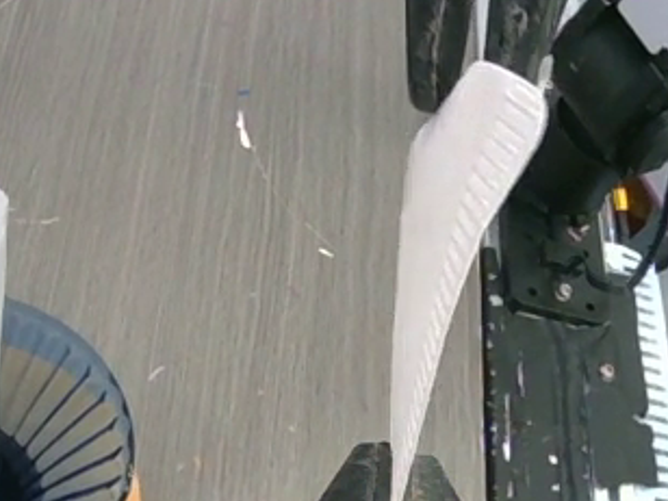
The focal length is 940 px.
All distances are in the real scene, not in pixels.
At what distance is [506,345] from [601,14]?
188 millimetres

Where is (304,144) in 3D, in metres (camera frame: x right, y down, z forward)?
(-0.016, -0.062, 0.571)

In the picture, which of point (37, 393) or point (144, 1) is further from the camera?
point (144, 1)

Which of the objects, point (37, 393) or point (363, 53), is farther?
point (363, 53)

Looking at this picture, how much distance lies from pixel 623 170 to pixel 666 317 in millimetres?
130

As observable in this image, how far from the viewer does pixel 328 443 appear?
0.464m

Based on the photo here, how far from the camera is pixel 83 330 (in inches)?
17.85

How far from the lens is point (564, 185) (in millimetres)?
571

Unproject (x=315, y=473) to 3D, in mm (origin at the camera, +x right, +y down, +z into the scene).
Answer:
(-9, 109, 452)

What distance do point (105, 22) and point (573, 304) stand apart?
12.66 inches

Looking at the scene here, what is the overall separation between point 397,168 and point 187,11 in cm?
15.9

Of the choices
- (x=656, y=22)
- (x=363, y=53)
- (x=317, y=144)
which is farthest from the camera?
(x=363, y=53)

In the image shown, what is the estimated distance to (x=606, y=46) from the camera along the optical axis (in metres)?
0.503

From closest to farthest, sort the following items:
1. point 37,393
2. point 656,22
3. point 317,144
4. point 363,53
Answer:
1. point 37,393
2. point 656,22
3. point 317,144
4. point 363,53

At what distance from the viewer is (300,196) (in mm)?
547

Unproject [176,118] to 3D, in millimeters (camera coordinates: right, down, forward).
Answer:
(-87, -73, 548)

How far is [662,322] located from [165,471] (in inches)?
13.18

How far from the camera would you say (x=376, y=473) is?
12.8cm

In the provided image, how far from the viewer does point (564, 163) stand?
0.563 metres

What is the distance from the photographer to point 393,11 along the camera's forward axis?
0.670m

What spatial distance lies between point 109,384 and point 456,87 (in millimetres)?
184

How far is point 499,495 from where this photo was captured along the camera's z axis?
478 millimetres

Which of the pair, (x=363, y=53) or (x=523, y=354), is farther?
(x=363, y=53)
